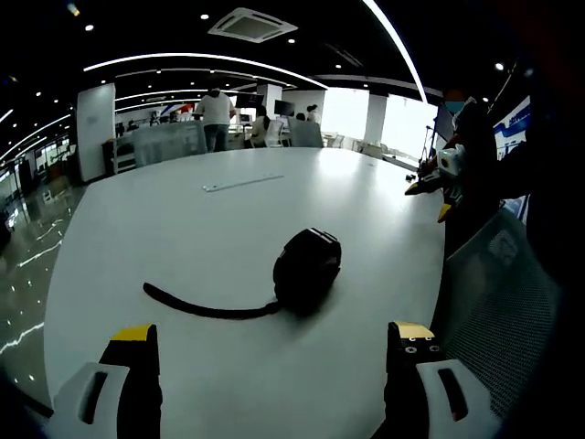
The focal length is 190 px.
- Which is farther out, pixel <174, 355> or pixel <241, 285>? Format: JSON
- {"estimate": "pixel <241, 285>"}
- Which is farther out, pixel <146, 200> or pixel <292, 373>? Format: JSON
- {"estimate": "pixel <146, 200>"}
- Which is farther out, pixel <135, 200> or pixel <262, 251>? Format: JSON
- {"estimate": "pixel <135, 200>"}
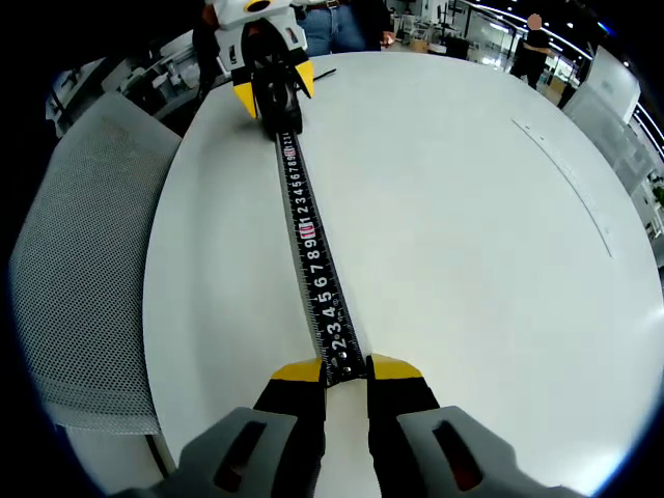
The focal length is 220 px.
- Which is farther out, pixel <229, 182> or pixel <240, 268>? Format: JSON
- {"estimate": "pixel <229, 182>"}
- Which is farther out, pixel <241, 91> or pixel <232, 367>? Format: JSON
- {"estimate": "pixel <241, 91>"}
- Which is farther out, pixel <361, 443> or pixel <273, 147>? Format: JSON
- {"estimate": "pixel <273, 147>"}
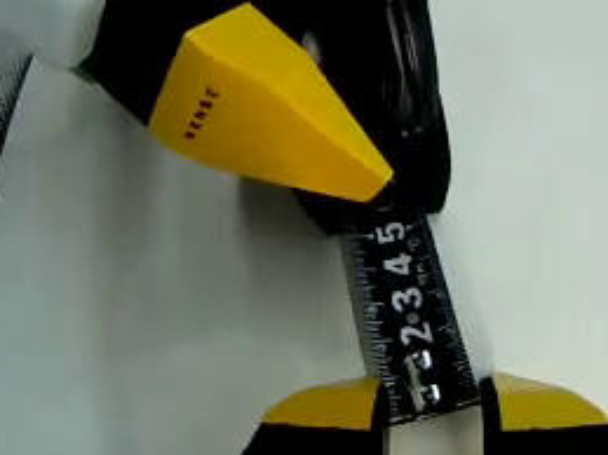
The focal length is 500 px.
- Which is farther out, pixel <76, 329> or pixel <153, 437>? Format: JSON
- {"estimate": "pixel <76, 329>"}
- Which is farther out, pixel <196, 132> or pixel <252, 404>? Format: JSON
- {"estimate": "pixel <252, 404>"}
